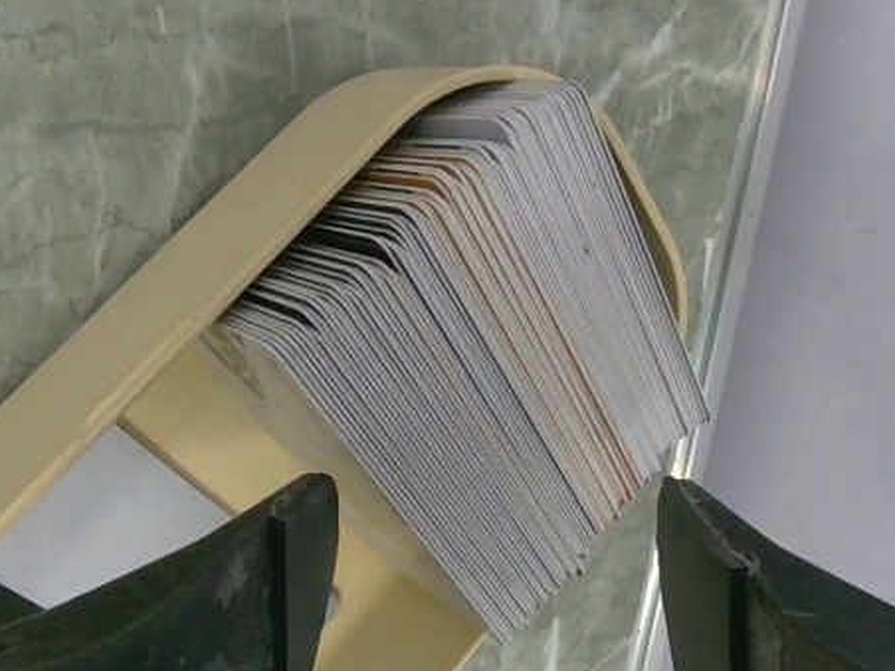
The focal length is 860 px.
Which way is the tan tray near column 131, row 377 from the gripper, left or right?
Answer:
Pretty sure it's left.
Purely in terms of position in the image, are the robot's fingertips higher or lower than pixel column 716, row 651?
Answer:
The robot's fingertips are higher in the image.
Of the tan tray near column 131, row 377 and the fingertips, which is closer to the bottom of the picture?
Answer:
The fingertips are closer to the bottom edge than the tan tray near column 131, row 377.
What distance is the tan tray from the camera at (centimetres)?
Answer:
13.0cm from the camera.
